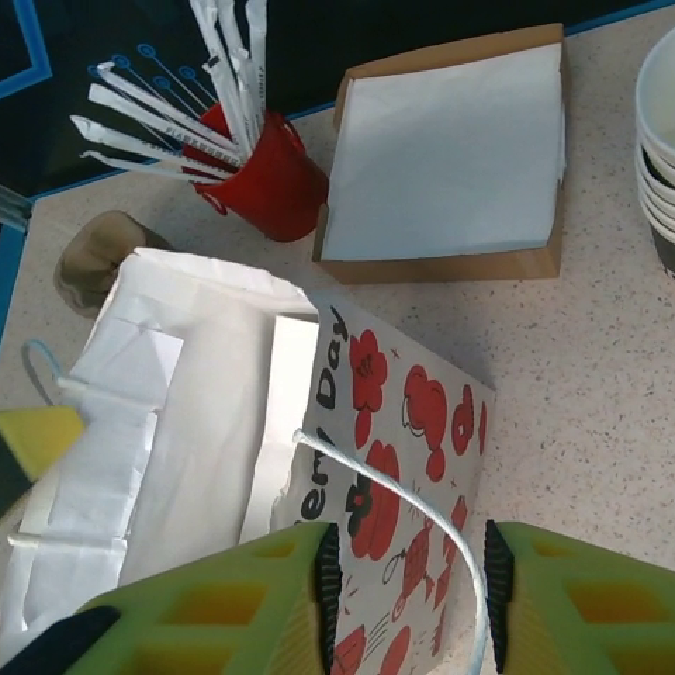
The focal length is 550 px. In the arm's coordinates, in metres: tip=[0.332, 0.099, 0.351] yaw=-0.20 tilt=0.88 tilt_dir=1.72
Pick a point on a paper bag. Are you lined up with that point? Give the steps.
Paper bag: at (211, 357)
Spot straight below the gripper: (592, 542)
Offset right in the image ~ -0.159 m
Offset up in the image ~ 0.091 m
Image right, in the arm's axes = (cos(yaw), sin(yaw)) = (cos(-0.20), sin(-0.20)) = (0.980, -0.199)
Image up, in the arm's axes = (-sin(yaw), cos(yaw)) = (0.199, 0.980)
Move = offset right * image right + offset up * image up = -0.159 * (0.980, -0.199) + 0.091 * (0.199, 0.980) = (-0.138, 0.121) m
Goal = tip + move = (0.332, 0.099) + (-0.138, 0.121) = (0.194, 0.220) m
Length of the move = sqrt((-0.138)**2 + 0.121**2) = 0.184 m
Lined up (within 0.02 m)? 0.184 >= 0.02, so no
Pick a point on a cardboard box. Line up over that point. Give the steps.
Cardboard box: at (528, 263)
Spot straight below the gripper: (592, 542)
Offset right in the image ~ -0.022 m
Offset up in the image ~ 0.207 m
Image right, in the arm's axes = (cos(yaw), sin(yaw)) = (cos(-0.20), sin(-0.20)) = (0.980, -0.199)
Image up, in the arm's axes = (-sin(yaw), cos(yaw)) = (0.199, 0.980)
Move = offset right * image right + offset up * image up = -0.022 * (0.980, -0.199) + 0.207 * (0.199, 0.980) = (0.020, 0.207) m
Goal = tip + move = (0.332, 0.099) + (0.020, 0.207) = (0.352, 0.306) m
Length of the move = sqrt(0.020**2 + 0.207**2) = 0.208 m
Lined up to begin with (within 0.02 m)? 0.208 >= 0.02, so no
